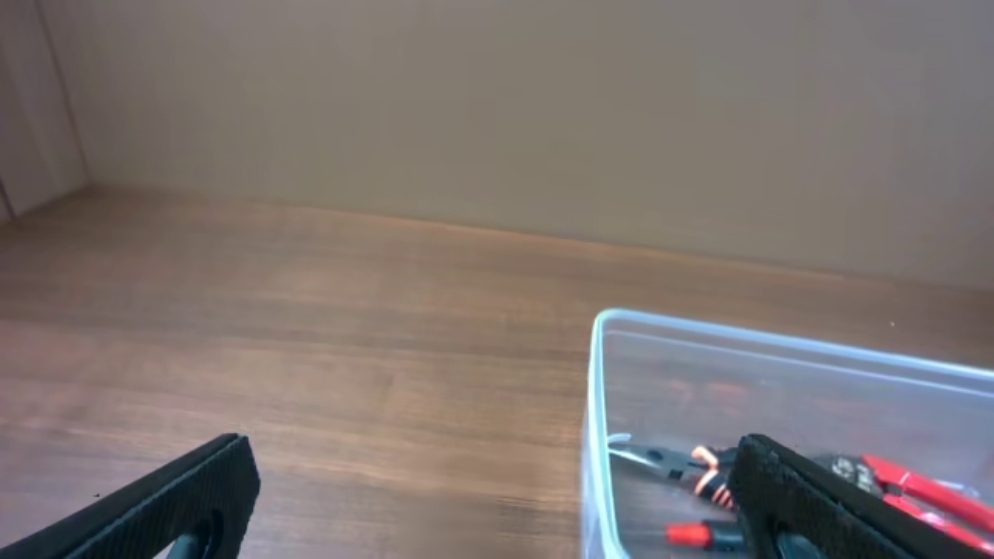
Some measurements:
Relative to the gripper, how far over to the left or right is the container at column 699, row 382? Maybe 15.1 cm right.
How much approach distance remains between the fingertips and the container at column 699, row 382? 23.3 cm along the approach axis.
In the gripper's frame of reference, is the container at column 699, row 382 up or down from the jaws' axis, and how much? It's 16.2 cm down.
